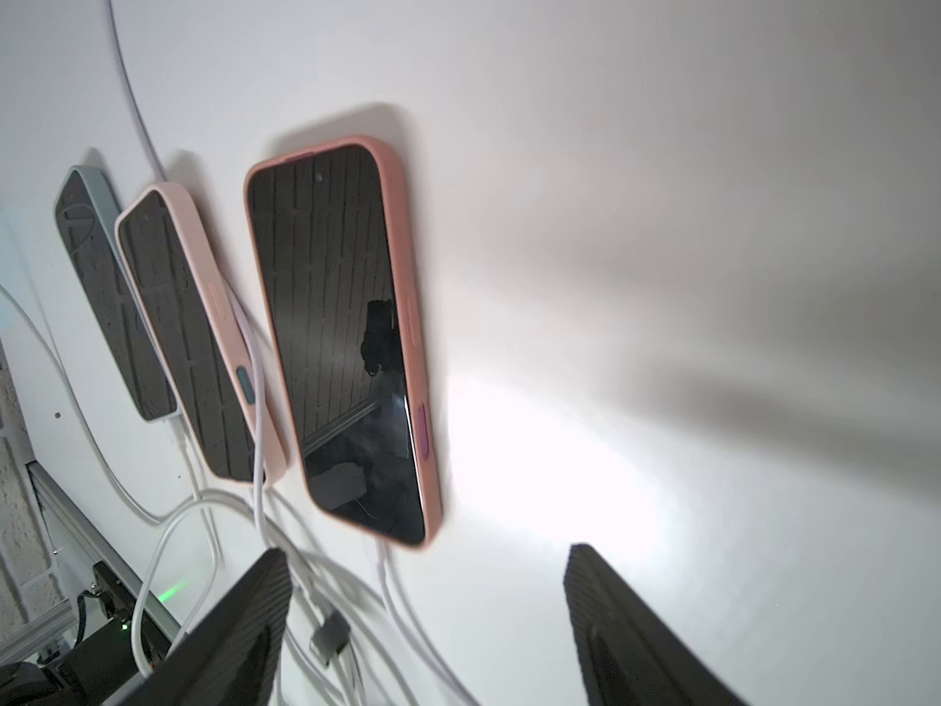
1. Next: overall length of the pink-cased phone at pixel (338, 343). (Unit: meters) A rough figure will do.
Approximately 0.14 m.
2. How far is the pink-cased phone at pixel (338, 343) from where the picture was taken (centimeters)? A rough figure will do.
Approximately 15 cm.
